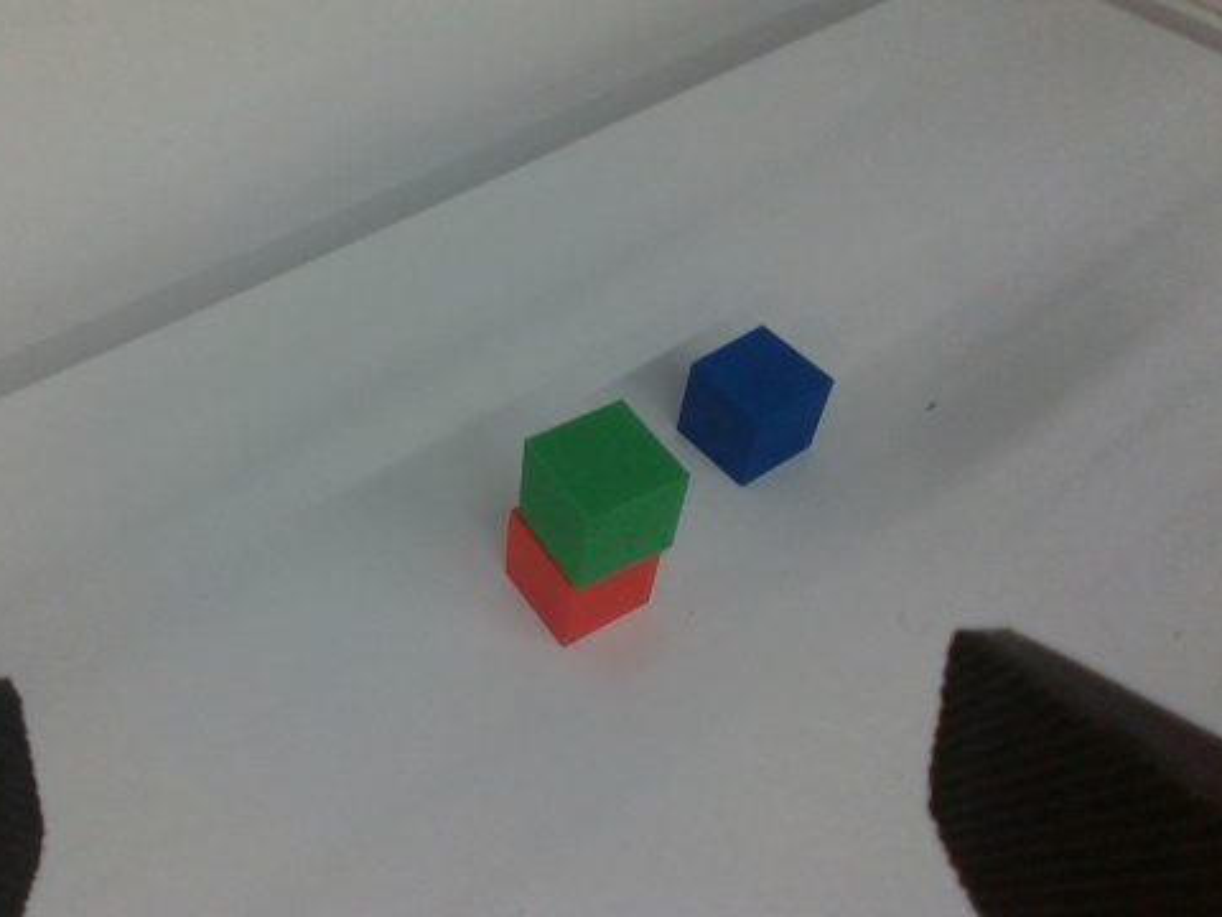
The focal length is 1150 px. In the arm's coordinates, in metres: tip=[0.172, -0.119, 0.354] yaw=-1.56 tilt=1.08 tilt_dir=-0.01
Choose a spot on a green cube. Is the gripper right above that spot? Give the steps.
Green cube: pixel (604, 480)
Where the gripper would land: below the picture
Offset right in the picture ≈ 0.071 m
Offset up in the picture ≈ 0.233 m
Picture right, in the arm's axes = (cos(yaw), sin(yaw)) = (cos(-1.56), sin(-1.56)) = (0.011, -1.000)
Picture up, in the arm's axes = (-sin(yaw), cos(yaw)) = (1.000, 0.011)
Move = offset right · picture right + offset up · picture up = 0.071 · (0.011, -1.000) + 0.233 · (1.000, 0.011) = (0.234, -0.068) m
Goal = tip + move = (0.172, -0.119) + (0.234, -0.068) = (0.406, -0.187) m
Distance to move = √(0.234² + (-0.068)²) = 0.244 m
Lined up (within 0.02 m)? 0.244 ≥ 0.02, so no
